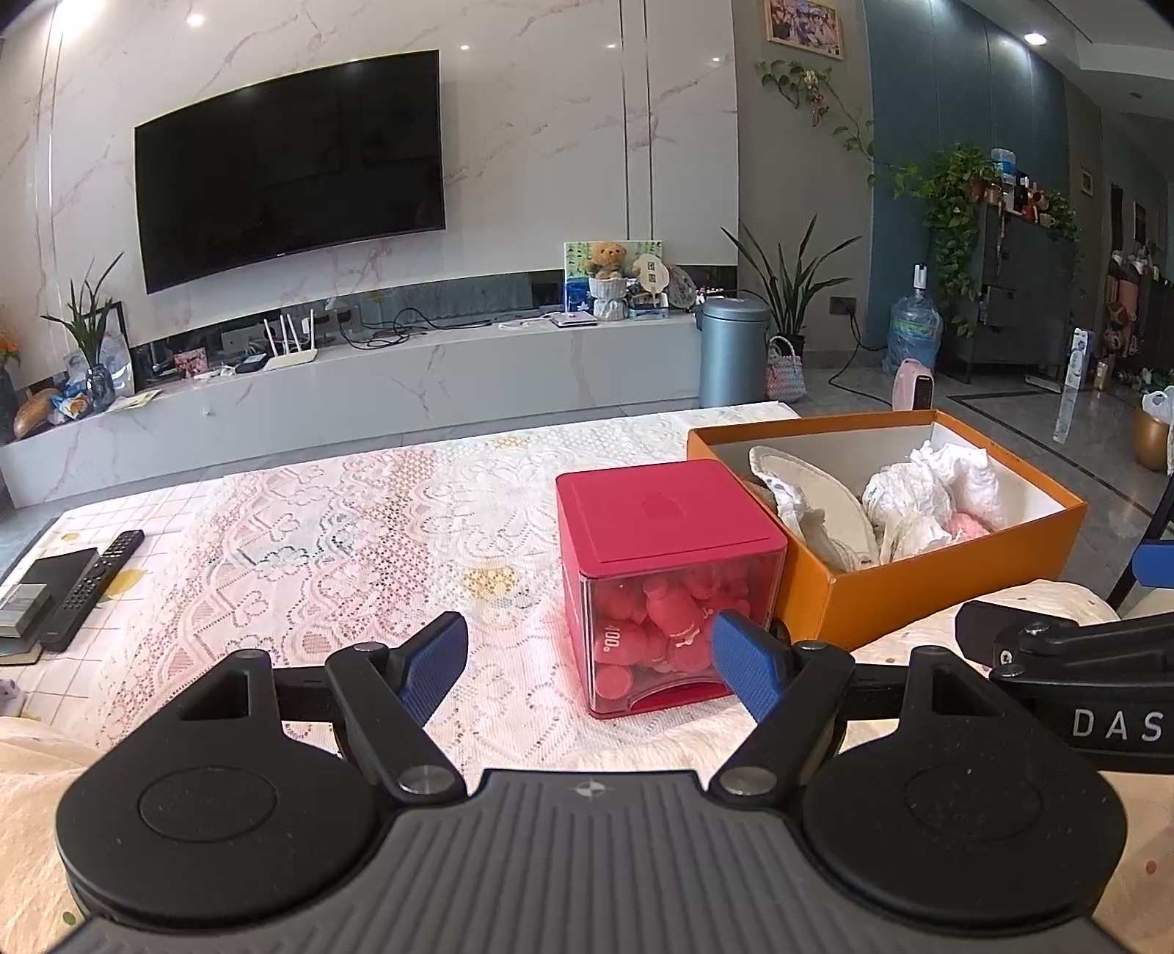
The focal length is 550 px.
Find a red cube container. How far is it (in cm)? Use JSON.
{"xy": [666, 548], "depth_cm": 28.5}
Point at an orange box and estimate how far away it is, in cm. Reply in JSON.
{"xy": [850, 610], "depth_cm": 26.9}
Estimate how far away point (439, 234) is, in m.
1.766
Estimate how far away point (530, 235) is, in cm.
184.9
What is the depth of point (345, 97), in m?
1.350
